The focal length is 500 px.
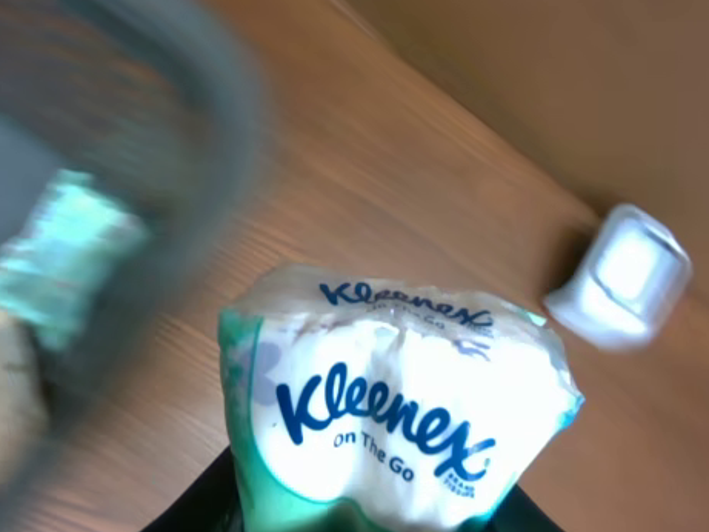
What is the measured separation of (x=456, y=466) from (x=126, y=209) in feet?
1.328

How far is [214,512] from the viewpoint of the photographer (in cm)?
6.1

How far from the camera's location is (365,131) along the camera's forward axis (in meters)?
0.546

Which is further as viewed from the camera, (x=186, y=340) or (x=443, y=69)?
(x=443, y=69)

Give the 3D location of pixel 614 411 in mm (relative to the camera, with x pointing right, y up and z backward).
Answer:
(303, -169, -577)

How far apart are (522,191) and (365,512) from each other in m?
0.579

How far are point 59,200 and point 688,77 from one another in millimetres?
534

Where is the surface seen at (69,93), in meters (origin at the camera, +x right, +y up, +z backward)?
(-0.243, 0.147, -0.424)

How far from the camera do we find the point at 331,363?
0.201 feet

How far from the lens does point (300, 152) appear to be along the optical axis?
0.518 meters

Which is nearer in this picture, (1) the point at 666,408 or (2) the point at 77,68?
(2) the point at 77,68

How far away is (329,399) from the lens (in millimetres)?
62

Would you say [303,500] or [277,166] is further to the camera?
[277,166]

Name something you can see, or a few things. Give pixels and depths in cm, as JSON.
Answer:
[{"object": "Kleenex tissue pack", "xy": [391, 408], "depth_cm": 6.2}]

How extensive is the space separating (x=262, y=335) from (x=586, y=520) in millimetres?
609

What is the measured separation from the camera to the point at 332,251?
1.666ft

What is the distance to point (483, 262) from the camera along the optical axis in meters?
0.560

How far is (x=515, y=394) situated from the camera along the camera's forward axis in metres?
0.062
